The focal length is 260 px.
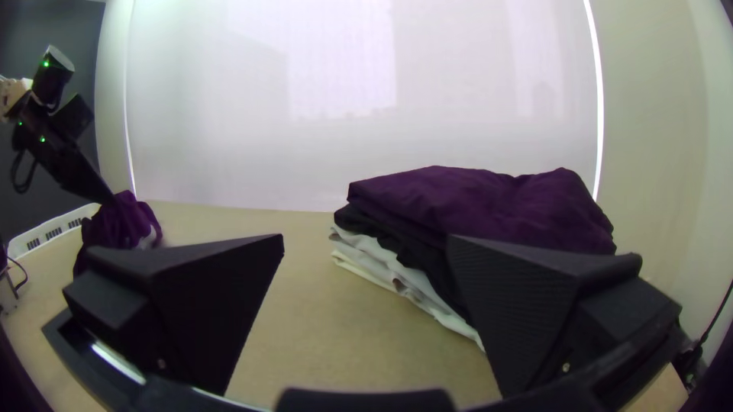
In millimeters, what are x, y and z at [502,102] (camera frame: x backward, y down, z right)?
(-586, -184, 342)

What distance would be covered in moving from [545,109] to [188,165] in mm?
1157

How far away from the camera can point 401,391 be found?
157mm

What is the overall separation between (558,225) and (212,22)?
3.323 feet

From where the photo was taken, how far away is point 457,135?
24.60 inches

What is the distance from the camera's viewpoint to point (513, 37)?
1.771ft

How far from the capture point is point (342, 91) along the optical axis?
2.134ft

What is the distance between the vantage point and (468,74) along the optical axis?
587 millimetres

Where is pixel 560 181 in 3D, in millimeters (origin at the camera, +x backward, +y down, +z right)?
(-216, 7, 199)

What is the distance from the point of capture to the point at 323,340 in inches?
8.69

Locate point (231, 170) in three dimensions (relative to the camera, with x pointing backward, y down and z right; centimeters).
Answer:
(-76.5, -1.4, -43.5)

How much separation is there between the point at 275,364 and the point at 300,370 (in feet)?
0.085

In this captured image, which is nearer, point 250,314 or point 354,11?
point 250,314

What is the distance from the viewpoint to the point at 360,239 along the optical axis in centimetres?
33.4

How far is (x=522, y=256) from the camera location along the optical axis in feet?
0.186

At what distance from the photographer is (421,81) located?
2.004 ft

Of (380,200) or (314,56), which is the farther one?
(314,56)

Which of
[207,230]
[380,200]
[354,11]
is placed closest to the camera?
[380,200]

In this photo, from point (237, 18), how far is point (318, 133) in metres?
0.478

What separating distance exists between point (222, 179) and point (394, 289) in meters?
0.719

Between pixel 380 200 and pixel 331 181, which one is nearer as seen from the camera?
pixel 380 200

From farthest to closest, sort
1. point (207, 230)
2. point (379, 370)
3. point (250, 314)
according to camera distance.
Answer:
point (207, 230) > point (379, 370) > point (250, 314)

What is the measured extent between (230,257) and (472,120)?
2.106ft
